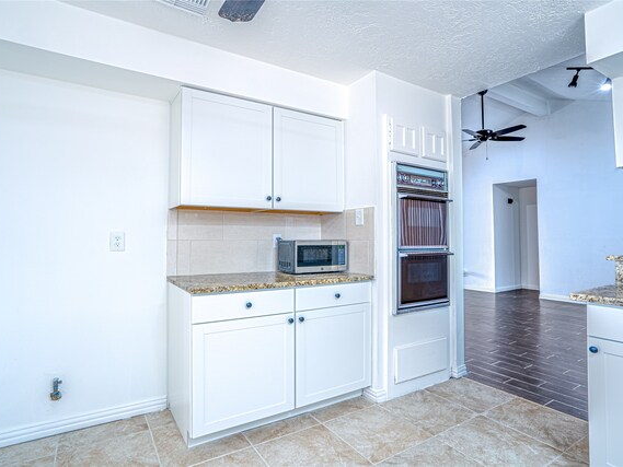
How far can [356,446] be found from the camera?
197 centimetres

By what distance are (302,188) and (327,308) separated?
2.89 feet

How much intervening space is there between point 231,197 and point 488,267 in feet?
22.2

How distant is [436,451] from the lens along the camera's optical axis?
6.36 ft

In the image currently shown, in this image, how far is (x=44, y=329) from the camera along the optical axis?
2039 mm

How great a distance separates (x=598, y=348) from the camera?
5.46 ft

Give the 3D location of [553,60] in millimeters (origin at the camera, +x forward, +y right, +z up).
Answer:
(2504, 1637, 1173)

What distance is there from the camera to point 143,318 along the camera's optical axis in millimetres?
2327

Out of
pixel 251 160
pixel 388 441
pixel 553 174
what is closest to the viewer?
pixel 388 441

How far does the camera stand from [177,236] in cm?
243

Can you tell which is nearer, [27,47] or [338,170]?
[27,47]

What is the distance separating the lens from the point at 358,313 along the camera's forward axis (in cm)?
250

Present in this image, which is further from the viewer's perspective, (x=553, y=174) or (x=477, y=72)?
(x=553, y=174)

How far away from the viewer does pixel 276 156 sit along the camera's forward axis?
8.23ft

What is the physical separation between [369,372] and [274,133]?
1800 mm

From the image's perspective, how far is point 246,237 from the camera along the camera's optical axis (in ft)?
8.87

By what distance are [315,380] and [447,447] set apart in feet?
2.65

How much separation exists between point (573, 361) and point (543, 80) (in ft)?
13.2

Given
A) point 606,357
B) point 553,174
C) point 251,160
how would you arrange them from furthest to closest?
point 553,174 → point 251,160 → point 606,357

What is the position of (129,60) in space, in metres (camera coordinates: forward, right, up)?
(1.98, -1.02, 0.97)

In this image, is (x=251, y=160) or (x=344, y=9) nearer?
(x=344, y=9)

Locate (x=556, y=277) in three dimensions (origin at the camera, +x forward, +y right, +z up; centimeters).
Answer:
(652, 432, -77)

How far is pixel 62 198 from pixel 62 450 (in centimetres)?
140
